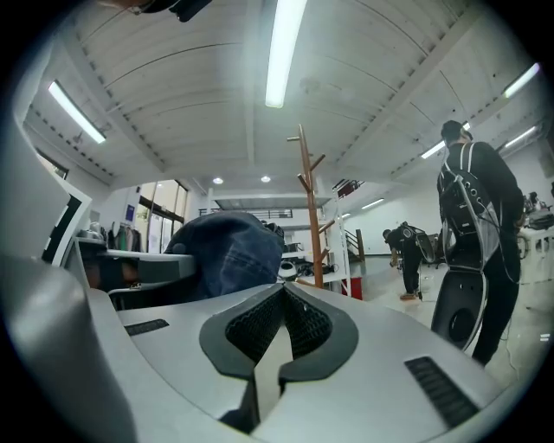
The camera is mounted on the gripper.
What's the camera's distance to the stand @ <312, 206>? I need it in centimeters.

Around 51.0 centimeters.

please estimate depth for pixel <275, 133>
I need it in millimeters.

Around 1879 millimeters.

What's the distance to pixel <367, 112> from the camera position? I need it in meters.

Around 1.392 meters.

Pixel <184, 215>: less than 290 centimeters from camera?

No.

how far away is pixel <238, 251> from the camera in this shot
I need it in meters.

Around 0.114 meters.

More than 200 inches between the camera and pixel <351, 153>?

No.

